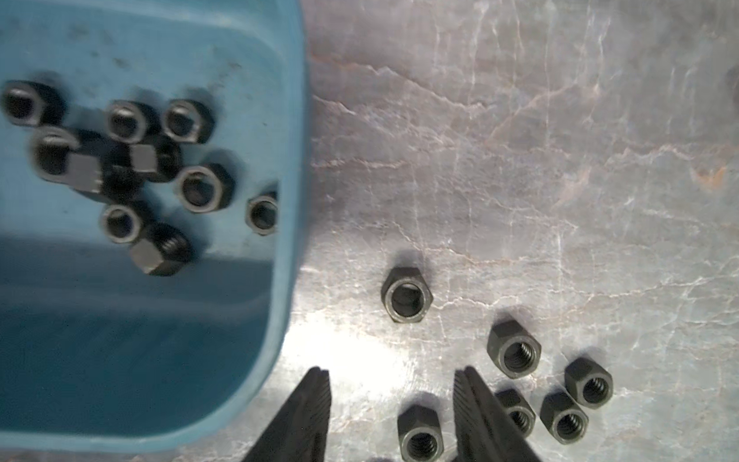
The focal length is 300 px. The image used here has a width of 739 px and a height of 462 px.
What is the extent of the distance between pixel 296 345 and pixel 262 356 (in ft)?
0.235

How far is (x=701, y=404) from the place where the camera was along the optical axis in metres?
0.171

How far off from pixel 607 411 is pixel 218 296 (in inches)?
9.06

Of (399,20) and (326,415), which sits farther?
(399,20)

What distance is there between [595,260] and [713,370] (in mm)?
103

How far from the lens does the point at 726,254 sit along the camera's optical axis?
6.10 inches

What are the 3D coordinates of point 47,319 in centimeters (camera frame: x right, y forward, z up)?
(-15.4, 15.4, -3.9)

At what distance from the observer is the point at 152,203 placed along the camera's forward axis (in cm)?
15.2

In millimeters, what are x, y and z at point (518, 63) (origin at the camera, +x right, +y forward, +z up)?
(75, 140, 78)

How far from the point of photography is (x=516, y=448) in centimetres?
5.8

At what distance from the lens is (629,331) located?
163 millimetres

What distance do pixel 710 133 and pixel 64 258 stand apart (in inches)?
13.30

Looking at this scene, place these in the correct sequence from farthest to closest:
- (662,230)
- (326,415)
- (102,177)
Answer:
(662,230), (102,177), (326,415)

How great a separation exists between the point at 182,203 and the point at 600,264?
21.5 centimetres

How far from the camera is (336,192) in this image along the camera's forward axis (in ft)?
0.500

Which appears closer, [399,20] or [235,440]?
[399,20]

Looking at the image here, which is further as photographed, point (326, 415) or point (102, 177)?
point (102, 177)

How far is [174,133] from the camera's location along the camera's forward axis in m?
0.140

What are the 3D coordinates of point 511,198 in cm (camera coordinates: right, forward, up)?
(7.5, 15.2, 1.6)

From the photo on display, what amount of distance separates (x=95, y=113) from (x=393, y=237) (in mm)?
151

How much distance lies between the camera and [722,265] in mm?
156

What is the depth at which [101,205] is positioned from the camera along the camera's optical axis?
0.153 m

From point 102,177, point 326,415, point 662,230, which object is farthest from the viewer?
point 662,230
